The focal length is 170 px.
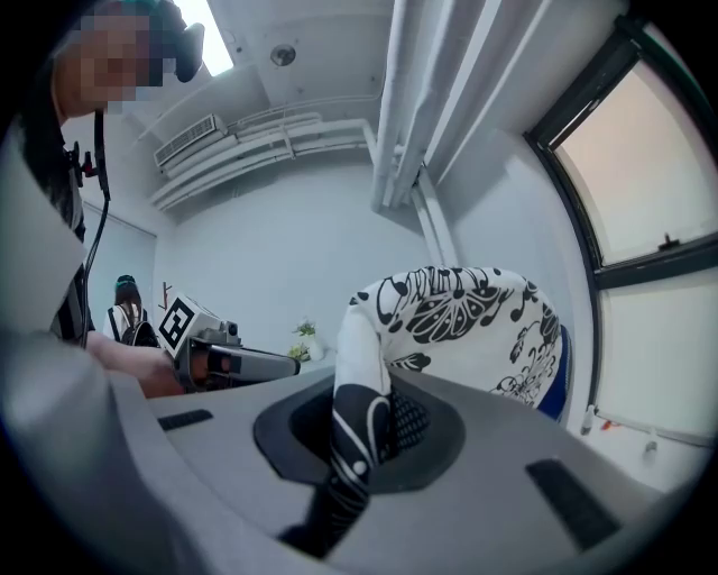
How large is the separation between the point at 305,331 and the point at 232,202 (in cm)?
176.4

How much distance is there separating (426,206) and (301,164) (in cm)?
155.5

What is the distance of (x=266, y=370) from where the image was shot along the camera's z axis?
0.17 meters

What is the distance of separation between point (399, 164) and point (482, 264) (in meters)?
0.96

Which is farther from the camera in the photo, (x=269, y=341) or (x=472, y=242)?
(x=269, y=341)

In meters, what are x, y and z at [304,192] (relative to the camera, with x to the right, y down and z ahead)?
(-0.635, -0.993, 1.669)

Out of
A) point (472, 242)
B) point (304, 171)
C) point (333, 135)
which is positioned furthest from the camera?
point (304, 171)

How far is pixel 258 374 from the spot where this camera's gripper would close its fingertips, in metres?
0.14

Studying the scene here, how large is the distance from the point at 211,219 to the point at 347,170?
5.677 ft

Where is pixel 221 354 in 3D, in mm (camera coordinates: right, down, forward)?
(-159, 80, 150)

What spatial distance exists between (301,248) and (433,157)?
1.40m

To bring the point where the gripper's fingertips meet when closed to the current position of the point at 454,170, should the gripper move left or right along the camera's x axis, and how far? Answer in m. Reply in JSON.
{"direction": "right", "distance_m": 0.699}

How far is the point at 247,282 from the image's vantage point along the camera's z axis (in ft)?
4.92

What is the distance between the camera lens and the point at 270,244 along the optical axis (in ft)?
5.14

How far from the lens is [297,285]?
153.3 centimetres

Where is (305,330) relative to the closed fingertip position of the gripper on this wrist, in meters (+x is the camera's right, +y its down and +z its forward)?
(-0.418, 0.301, 1.095)

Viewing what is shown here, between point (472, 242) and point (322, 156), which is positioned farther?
point (322, 156)

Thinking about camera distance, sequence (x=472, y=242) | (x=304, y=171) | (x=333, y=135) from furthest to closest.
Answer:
(x=304, y=171) > (x=333, y=135) > (x=472, y=242)

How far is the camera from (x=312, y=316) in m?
1.50

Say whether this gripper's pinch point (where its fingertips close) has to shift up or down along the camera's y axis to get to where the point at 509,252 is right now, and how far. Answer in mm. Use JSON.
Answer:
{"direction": "up", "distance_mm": 230}

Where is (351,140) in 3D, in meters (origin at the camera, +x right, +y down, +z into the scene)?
(-0.114, -1.483, 1.454)

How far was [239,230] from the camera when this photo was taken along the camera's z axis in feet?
5.12

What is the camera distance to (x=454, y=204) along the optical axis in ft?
3.83

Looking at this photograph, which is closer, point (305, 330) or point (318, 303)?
point (305, 330)

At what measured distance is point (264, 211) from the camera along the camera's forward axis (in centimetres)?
160.6

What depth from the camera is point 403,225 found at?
170.7 cm

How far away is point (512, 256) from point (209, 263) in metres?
2.64
